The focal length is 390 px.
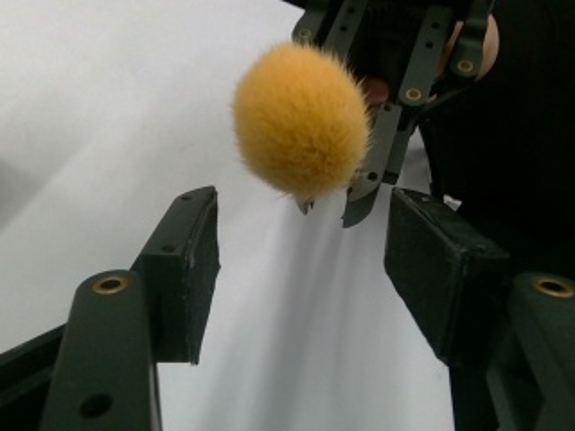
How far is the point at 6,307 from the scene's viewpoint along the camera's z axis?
172mm

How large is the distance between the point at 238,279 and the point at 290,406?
73 mm

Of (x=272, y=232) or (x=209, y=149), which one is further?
(x=209, y=149)

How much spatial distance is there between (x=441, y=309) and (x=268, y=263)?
0.163 m

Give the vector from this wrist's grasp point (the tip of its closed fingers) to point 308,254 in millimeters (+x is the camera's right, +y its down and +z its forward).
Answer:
(10, 23, 143)

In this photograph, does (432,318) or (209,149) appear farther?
(209,149)

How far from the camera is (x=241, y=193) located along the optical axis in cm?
26.7

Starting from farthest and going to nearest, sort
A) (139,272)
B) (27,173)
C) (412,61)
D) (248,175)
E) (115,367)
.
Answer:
(248,175) → (27,173) → (412,61) → (139,272) → (115,367)

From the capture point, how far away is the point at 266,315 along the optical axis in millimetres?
218

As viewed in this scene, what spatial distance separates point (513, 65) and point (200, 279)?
0.250 m

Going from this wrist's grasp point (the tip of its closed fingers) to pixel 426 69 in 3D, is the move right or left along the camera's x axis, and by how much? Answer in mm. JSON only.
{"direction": "right", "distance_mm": 50}

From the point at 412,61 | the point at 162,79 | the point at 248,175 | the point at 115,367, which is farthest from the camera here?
the point at 162,79

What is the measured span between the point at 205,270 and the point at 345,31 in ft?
0.421

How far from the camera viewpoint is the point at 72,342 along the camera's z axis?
56 millimetres

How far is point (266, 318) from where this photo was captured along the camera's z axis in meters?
0.216

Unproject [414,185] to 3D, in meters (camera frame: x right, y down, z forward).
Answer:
(0.108, -0.025, 0.340)

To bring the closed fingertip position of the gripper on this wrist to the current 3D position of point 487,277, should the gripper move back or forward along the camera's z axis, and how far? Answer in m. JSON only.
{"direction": "back", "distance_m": 0.036}

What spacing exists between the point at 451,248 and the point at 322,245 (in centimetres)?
18.5

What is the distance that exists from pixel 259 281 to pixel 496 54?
197 mm

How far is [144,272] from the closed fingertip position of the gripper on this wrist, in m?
0.049

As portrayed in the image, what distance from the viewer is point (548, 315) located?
0.065 meters

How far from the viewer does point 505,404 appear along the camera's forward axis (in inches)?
2.71

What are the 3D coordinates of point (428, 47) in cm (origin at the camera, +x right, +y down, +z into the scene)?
(5.6, -6.7, 15.9)

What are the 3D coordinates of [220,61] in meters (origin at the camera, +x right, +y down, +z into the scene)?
(-0.062, -0.141, 0.354)

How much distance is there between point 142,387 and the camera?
50mm

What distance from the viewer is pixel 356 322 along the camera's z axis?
0.236 m

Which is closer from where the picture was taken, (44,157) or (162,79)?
(44,157)
